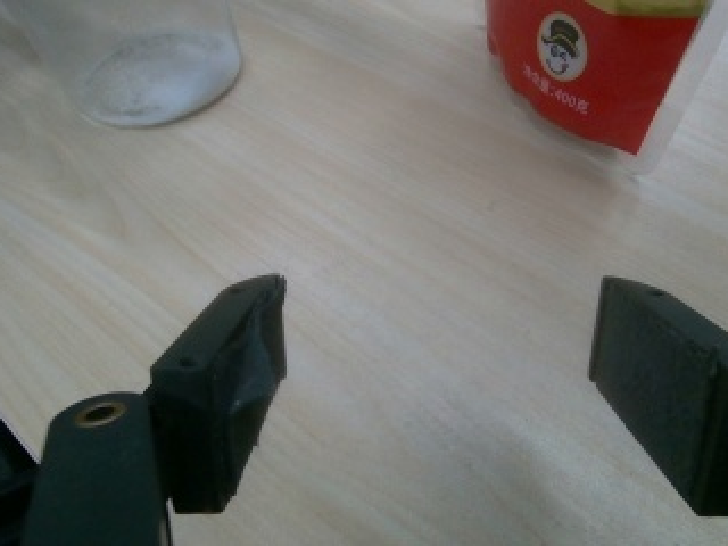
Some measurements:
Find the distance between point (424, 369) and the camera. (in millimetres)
From where the picture was taken, point (424, 369) is about 148 mm away.
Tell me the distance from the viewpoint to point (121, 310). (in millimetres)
Seen from the camera, point (121, 310) lies at a depth of 169 mm.
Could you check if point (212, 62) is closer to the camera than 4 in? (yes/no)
no
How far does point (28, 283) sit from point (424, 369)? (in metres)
As the crow flies, point (424, 369) to point (28, 283) is 0.141 m.
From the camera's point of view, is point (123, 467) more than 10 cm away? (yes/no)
no
